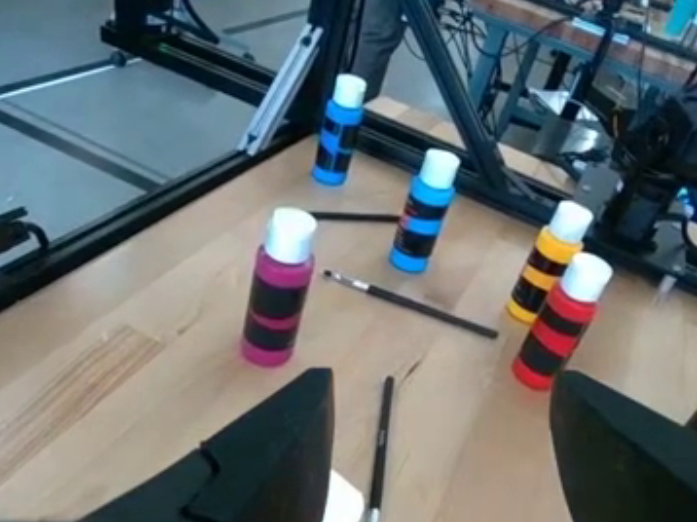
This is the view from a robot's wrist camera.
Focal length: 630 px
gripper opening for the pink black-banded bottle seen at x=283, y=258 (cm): 3.1
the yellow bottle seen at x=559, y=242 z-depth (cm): 46.9
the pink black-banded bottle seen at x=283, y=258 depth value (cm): 35.6
